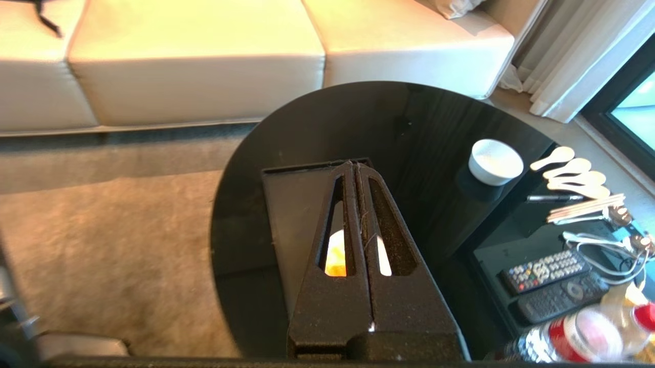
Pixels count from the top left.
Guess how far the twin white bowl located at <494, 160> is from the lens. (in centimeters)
around 80.9 centimeters
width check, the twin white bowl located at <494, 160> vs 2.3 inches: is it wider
yep
